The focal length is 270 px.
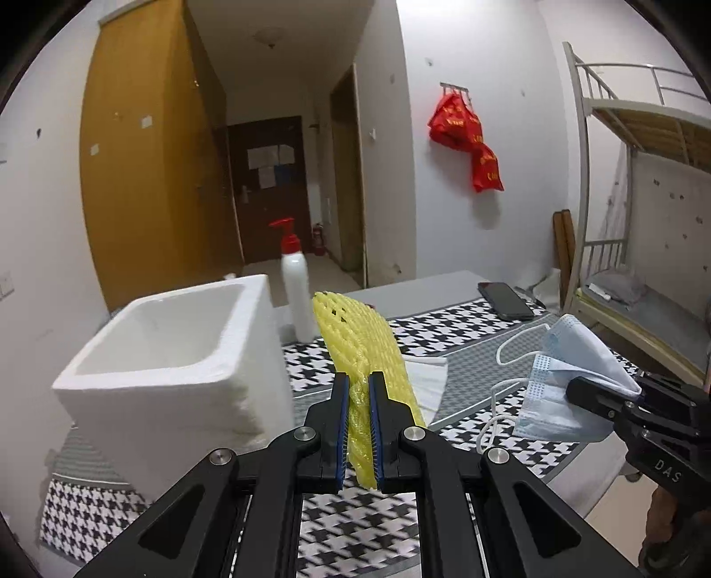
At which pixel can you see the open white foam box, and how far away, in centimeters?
[177, 355], 27.7 centimeters

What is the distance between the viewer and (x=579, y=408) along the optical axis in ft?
0.417

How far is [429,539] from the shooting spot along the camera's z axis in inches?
1.72

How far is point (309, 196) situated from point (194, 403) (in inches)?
154.24

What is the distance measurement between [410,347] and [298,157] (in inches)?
147.81

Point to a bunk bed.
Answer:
[670, 314]

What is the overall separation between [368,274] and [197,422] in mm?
2258

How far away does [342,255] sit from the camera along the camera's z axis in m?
3.045

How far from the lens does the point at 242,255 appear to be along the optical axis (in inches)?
144.25

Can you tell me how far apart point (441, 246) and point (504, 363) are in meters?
1.265

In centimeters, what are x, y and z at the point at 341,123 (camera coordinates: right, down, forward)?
(-16.1, -190.4, 234.1)

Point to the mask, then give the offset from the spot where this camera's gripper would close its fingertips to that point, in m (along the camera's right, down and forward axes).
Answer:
(564, 378), offset (0.138, 0.011, 0.009)

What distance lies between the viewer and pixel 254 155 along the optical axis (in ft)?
10.286

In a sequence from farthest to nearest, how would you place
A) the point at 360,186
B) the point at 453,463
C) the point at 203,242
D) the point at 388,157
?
the point at 360,186, the point at 203,242, the point at 388,157, the point at 453,463

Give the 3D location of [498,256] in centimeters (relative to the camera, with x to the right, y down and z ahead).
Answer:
(96.7, -36.2, 168.2)

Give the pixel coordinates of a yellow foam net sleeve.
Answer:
[355,338]

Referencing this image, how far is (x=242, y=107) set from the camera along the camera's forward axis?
2762 mm

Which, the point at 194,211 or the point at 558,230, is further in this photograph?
the point at 558,230

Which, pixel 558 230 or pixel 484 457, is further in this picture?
pixel 558 230

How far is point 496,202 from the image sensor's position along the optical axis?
4.948 ft

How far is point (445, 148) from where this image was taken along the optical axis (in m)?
1.268
